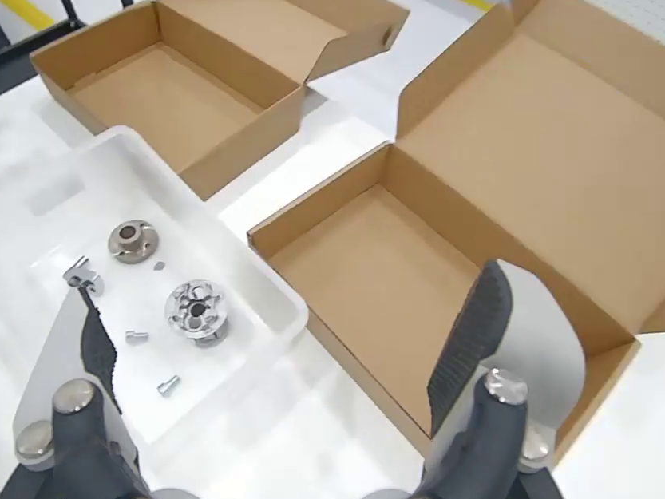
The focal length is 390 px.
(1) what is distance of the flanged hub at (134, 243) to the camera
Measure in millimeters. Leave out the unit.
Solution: 422
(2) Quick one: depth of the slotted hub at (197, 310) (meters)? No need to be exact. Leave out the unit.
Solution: 0.36
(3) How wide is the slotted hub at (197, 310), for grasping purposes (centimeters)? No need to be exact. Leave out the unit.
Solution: 5
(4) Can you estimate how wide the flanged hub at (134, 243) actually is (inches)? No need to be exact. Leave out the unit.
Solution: 2
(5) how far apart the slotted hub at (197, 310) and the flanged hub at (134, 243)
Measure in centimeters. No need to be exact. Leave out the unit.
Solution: 12
